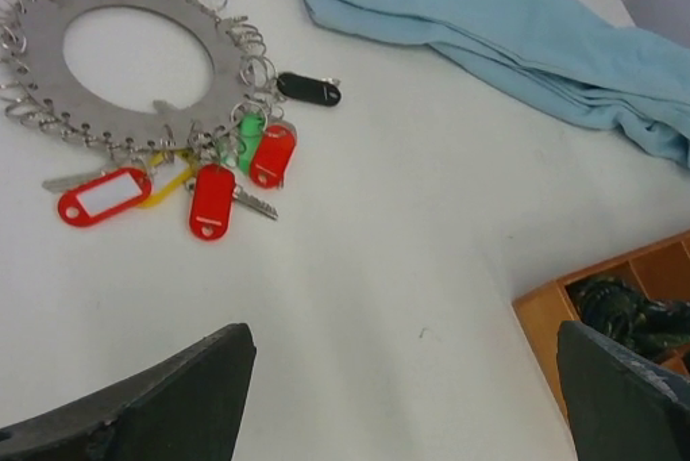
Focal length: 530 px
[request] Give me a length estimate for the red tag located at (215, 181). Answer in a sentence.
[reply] I make the red tag located at (215, 181) about 4.7 cm.
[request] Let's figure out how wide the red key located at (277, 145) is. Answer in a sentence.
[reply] That'd be about 2.0 cm.
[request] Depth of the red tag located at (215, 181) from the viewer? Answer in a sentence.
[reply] The red tag located at (215, 181) sits about 31.6 cm away.
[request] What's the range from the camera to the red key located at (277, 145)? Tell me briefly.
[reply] Estimated at 34.8 cm.
